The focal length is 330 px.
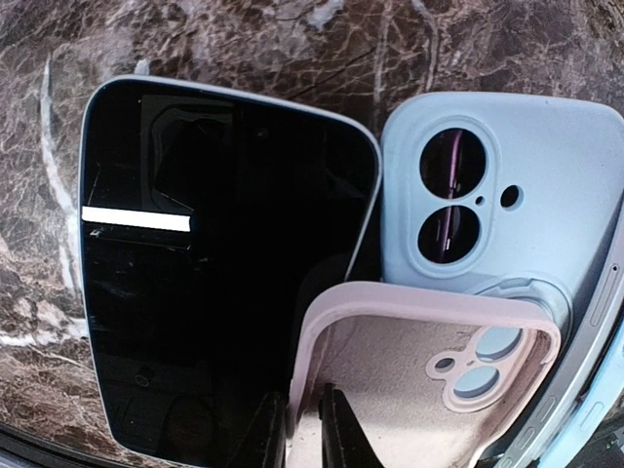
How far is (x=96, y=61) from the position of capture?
0.219 ft

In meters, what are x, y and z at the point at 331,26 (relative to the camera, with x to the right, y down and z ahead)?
(0.007, -0.050, 0.069)

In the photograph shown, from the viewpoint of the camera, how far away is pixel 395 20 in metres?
0.069

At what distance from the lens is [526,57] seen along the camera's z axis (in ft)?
0.237

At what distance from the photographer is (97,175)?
0.230 feet

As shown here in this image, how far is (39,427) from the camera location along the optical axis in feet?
0.389

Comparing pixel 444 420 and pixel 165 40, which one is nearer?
pixel 165 40

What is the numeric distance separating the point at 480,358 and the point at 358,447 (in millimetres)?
47

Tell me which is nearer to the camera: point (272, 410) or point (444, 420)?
point (272, 410)

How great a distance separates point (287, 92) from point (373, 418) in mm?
100

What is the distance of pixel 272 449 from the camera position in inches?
2.47

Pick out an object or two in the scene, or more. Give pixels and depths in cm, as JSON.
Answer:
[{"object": "blue case", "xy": [487, 186], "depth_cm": 6.9}, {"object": "dark phone", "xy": [215, 283], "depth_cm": 8.2}, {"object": "pink case", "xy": [400, 362], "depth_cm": 8.5}]

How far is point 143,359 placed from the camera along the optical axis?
0.302 ft

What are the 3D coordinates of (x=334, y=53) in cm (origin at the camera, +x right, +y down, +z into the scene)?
(0.8, -4.3, 7.2)

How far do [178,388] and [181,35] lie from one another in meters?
0.103

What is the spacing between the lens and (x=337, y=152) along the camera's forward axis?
0.233 ft

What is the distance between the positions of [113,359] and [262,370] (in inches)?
1.97
